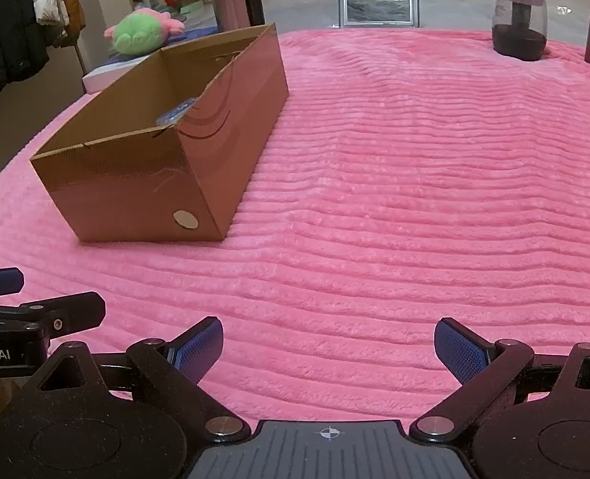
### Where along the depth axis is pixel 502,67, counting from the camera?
52.0 cm

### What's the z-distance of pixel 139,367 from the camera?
7.7 cm

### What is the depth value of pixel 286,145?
44.9 cm

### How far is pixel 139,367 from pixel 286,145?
40.2 cm

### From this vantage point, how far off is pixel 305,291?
28.1 cm

